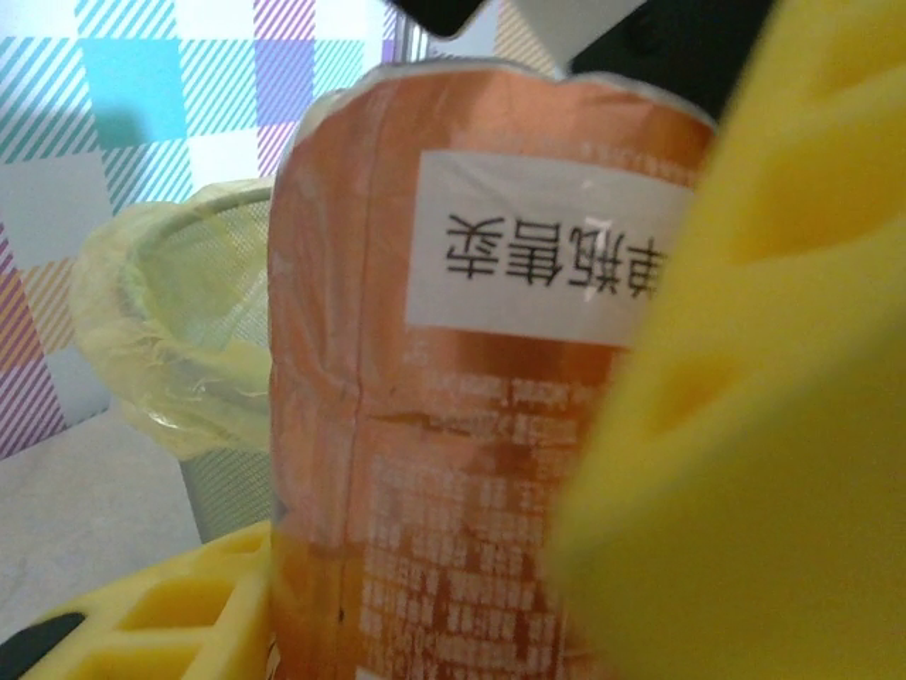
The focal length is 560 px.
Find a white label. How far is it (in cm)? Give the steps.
Pixel: (545, 248)
Endpoints: (539, 338), (557, 160)
Apparent size = sqrt((557 - 539)**2 + (338 - 160)**2) = 179 px
Physical size ~ 1.7 cm
Distance = focal length * physical size / apparent size = 560 * 1.7 / 179 = 5.3 cm
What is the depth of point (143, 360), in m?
0.214
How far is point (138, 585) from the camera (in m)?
0.064
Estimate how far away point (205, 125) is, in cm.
55.7
